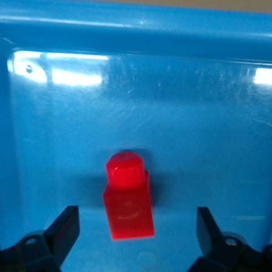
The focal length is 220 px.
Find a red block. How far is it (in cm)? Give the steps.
Pixel: (129, 198)
Edges: (123, 152), (131, 238)
Apparent span = sqrt((131 - 123)**2 + (238 - 152)**2) = 86 px
Physical span ~ 6.2 cm
Distance = focal length * physical span / apparent span = 220 * 6.2 / 86 = 15.9 cm
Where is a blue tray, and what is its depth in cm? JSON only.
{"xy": [223, 142], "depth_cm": 16.9}
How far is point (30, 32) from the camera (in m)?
0.132
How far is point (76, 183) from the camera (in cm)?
17.8
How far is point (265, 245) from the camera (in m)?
0.196
